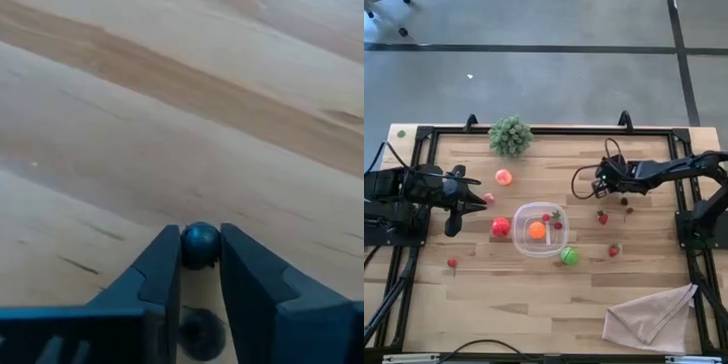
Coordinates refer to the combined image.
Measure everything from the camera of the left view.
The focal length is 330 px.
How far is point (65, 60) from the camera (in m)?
0.123
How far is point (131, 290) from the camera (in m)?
0.064
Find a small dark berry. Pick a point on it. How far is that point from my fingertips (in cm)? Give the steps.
Where the fingertips would meet: at (204, 240), depth ≈ 10.9 cm
Small dark berry: at (198, 242), depth ≈ 10.2 cm
Forward = object depth - fingertip depth = 10.2 - 10.9 = -0.7 cm
Right of the fingertips ≈ -0.2 cm
Down from the fingertips ≈ 0.0 cm
Total distance = √(forward² + right² + down²) = √((-0.7)² + (-0.2)² + 0.0²) = 0.7 cm
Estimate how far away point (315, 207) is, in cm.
11.8
